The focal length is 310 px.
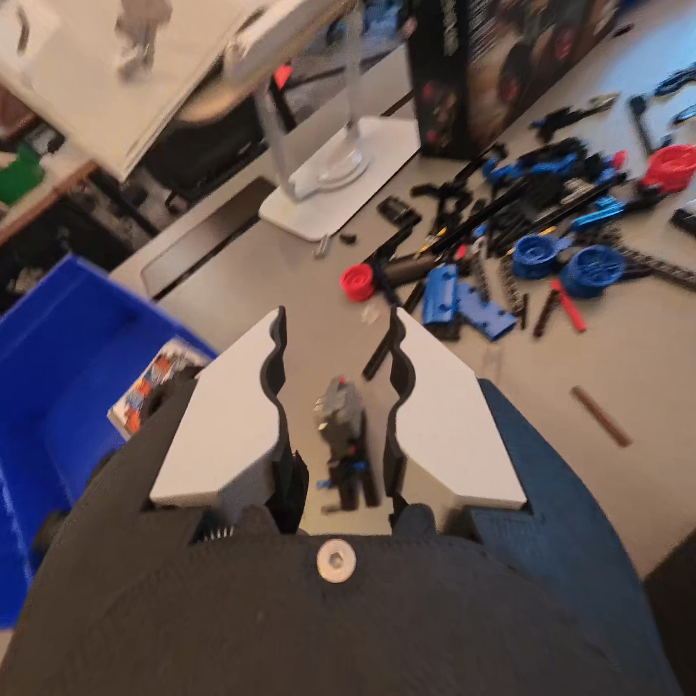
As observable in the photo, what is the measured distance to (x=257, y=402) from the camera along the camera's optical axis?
0.083 metres

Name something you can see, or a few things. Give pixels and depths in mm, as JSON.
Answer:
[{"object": "red wheel", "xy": [357, 281], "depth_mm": 304}, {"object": "blue bin", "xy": [47, 414], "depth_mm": 388}, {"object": "brown axle", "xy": [599, 414], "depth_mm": 194}]

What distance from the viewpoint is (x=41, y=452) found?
0.345 meters

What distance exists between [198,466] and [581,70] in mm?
544

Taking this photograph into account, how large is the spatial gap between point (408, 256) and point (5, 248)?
1.840 metres

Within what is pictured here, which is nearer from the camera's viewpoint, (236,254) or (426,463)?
(426,463)

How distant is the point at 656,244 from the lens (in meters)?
0.238

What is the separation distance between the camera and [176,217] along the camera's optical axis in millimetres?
2239

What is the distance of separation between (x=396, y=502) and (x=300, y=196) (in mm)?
390

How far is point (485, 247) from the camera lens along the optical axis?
0.949 ft

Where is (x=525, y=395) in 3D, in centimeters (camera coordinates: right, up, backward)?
(12.1, -3.2, -21.8)

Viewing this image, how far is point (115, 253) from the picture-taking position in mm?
1735

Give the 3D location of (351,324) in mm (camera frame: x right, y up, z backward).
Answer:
(3, 22, -298)

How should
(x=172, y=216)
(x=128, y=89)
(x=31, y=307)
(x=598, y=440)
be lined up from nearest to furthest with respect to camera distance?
(x=598, y=440)
(x=128, y=89)
(x=31, y=307)
(x=172, y=216)

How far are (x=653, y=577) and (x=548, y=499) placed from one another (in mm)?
162

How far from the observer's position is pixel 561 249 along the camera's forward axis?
0.253m

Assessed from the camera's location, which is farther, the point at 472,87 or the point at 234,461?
the point at 472,87

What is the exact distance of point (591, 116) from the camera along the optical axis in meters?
0.322
